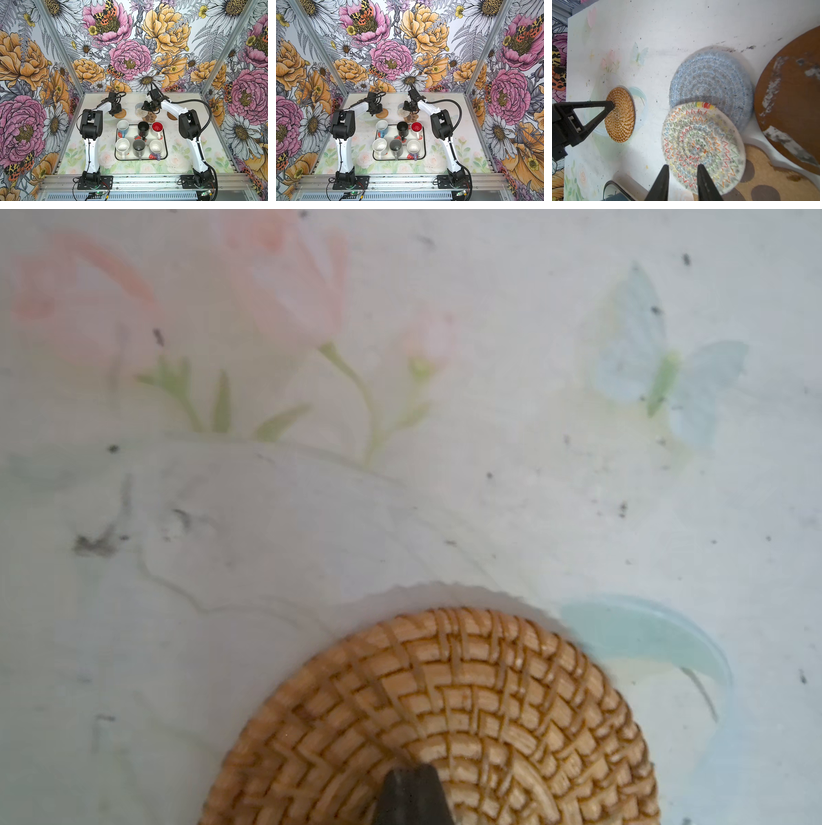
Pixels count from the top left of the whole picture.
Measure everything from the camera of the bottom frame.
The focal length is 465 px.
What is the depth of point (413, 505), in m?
0.102
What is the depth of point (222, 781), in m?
0.091
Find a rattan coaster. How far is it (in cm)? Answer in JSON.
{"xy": [519, 743], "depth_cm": 10.3}
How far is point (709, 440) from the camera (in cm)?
12.0
